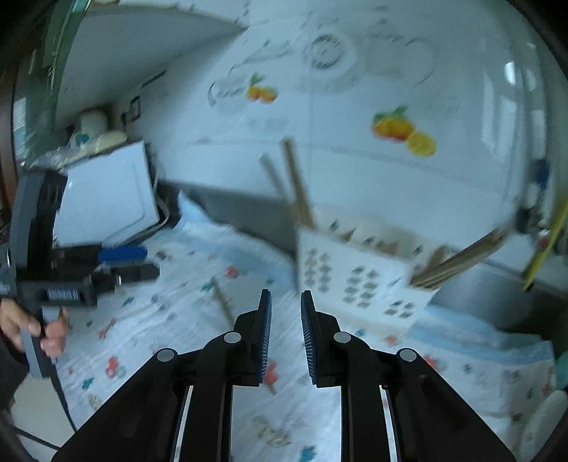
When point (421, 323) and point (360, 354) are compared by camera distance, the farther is point (421, 323).
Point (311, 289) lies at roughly 312 mm from the camera.
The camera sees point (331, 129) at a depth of 299 mm.
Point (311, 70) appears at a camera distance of 261 mm.
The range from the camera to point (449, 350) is 233 mm.
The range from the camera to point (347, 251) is 238 mm.
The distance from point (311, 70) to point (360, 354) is 362 mm.
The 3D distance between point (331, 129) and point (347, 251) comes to 193 mm.
